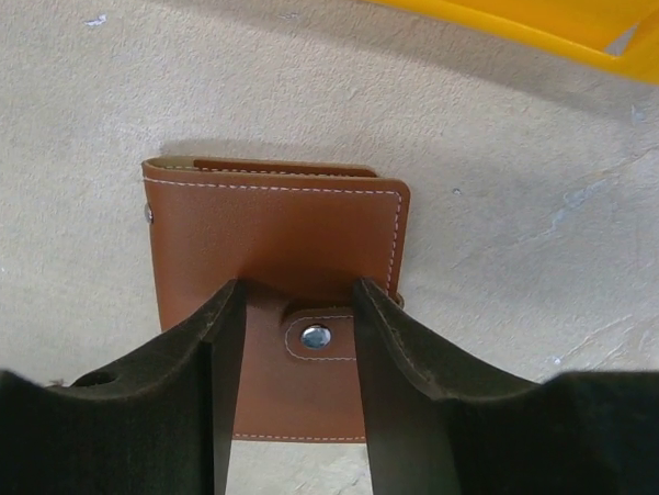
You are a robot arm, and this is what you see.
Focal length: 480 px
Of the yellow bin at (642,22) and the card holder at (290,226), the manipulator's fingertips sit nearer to the card holder.
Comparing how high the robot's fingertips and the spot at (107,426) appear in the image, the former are higher.
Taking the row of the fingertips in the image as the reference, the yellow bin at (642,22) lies above it.
